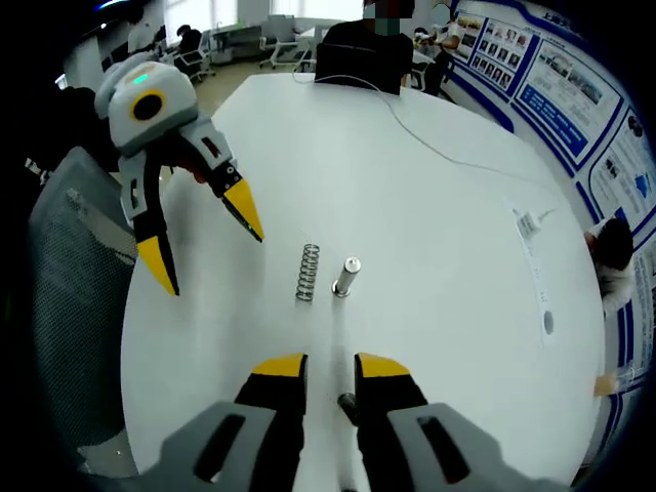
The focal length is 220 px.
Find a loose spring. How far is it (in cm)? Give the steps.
Pixel: (309, 272)
Edges: (303, 300), (312, 244)
Apparent size = √((312 - 303)² + (300 - 244)²) = 57 px
Real size ≈ 5.3 cm
Distance = focal length · real size / apparent size = 220 · 5.3 / 57 = 20.5 cm
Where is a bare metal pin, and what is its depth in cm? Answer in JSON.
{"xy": [346, 278], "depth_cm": 15.8}
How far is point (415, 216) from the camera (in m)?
0.25
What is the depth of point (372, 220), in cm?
23.9
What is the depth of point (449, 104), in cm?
49.7
